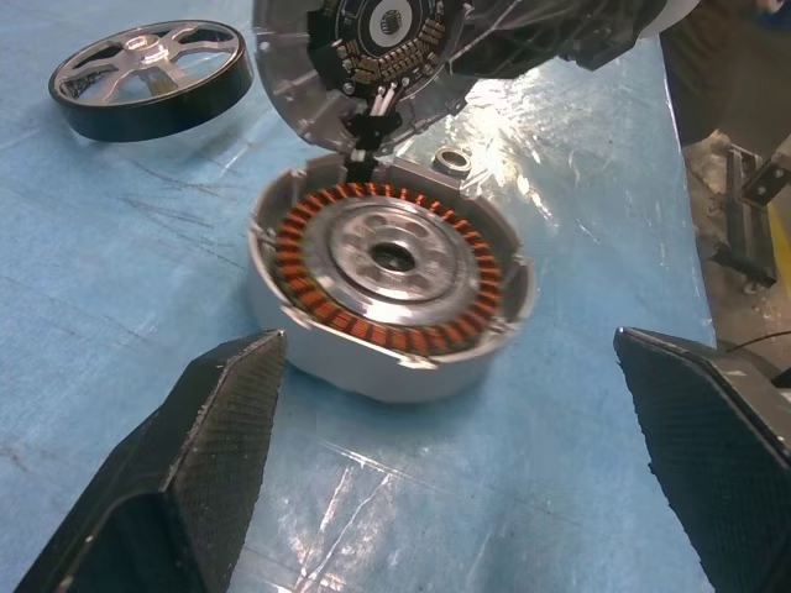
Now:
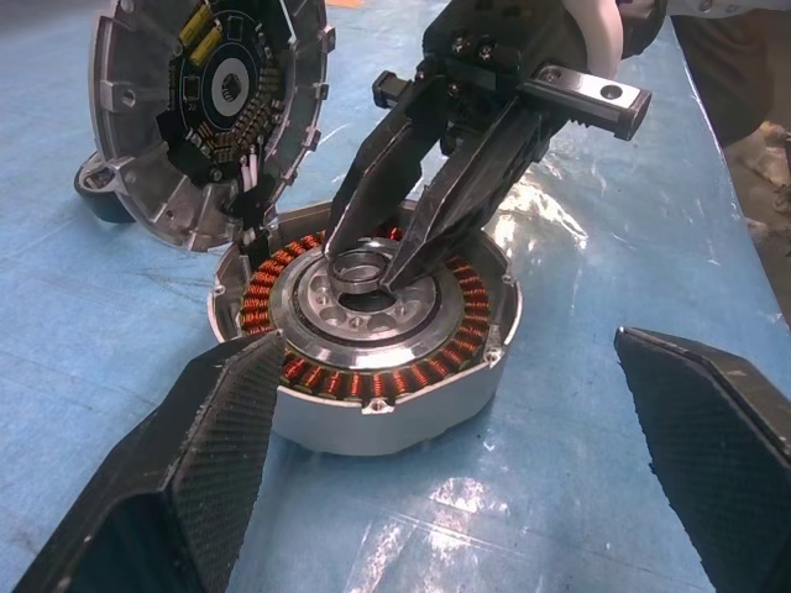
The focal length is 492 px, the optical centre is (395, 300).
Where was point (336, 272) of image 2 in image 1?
moved
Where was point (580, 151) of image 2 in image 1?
[560, 139]
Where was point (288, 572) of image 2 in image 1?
[271, 505]
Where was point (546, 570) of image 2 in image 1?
[497, 519]
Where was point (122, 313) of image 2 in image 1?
[104, 238]
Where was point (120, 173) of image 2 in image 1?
moved
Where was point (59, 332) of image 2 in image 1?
[35, 250]
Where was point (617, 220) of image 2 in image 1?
[586, 213]
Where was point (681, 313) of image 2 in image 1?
[631, 308]
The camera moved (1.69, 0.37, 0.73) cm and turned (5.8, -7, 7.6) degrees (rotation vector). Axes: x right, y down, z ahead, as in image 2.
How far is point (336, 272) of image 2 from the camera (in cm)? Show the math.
Match in image 1: it moved, so can't triangulate
Depth by eye ≈ 15.0 cm
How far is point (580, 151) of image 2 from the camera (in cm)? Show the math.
Match in image 1: (560, 139)
Lens distortion: small
With the camera's turn undone = (560, 139) rotated by (-5.8, 7, -7.6) degrees = (603, 162)
Disparity in x = 603 − 580 = 23 px
Pixels from centre = 603 − 395 = 208 px
Depth = (focal length × move right − pixels from centre × move ahead) ÷ disparity = (492 × 1.69 − 208 × 0.73) ÷ 23 = (831.48 − 151.84) ÷ 23 = 679.64 ÷ 23 = 29.5 cm
